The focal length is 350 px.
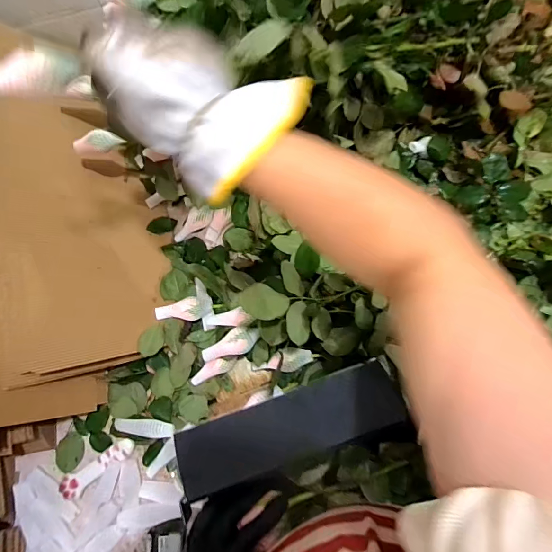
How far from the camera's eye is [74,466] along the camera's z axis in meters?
0.518

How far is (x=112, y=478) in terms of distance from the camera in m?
0.494

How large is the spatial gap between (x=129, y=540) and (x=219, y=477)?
0.281 m

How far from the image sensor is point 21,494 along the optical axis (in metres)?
0.495

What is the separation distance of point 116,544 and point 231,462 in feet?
0.985

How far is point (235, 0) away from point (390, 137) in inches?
11.84

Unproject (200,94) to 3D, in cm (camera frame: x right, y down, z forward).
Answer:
(-5.8, -14.0, 27.3)

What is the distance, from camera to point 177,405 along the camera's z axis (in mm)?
514

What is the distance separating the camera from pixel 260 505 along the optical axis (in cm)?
34.4

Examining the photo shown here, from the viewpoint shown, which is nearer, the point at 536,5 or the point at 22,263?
the point at 22,263

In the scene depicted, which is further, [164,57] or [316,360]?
[316,360]

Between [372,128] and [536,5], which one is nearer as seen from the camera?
[372,128]

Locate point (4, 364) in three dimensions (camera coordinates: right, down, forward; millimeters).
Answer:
(-329, 107, 428)

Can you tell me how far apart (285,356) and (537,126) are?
570mm

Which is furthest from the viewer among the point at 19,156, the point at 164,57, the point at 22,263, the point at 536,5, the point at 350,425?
the point at 536,5

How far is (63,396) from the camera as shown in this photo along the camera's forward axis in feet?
1.588

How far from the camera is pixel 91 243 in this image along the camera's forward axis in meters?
0.520

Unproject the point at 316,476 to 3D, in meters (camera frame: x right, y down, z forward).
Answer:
(0.039, 0.195, 0.342)

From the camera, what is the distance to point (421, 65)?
19.25 inches

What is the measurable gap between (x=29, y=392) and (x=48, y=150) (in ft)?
1.230

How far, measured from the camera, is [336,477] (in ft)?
1.175

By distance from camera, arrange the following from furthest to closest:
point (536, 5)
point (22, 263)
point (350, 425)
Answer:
point (536, 5), point (22, 263), point (350, 425)

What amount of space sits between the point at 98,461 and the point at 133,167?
0.464m
